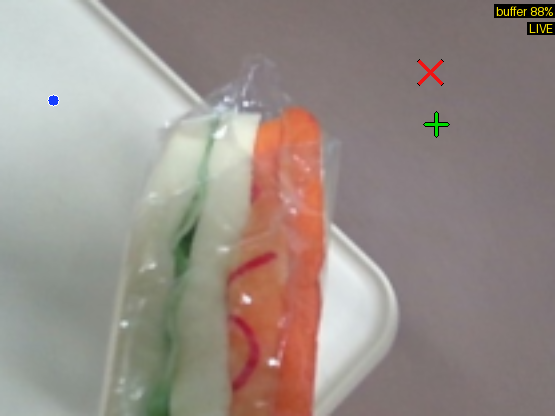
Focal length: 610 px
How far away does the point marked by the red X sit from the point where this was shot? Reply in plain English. Maybe 0.35 metres.
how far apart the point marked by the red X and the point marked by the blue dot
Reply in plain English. Looks like 0.20 metres.
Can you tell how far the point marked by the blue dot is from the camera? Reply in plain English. Estimated at 0.32 metres.
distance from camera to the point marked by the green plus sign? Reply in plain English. Maybe 0.35 metres.
